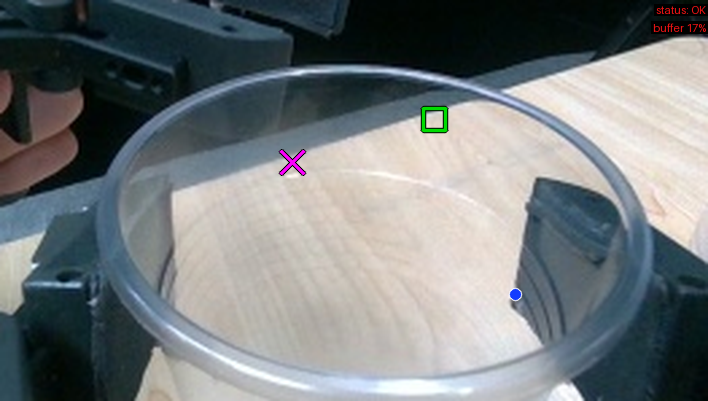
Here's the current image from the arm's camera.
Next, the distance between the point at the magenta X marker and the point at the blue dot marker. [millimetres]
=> Approximately 41 mm.
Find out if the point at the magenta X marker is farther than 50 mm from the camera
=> Yes.
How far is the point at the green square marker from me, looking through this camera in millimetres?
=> The point at the green square marker sits about 95 mm away.
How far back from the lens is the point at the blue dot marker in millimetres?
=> Approximately 94 mm.
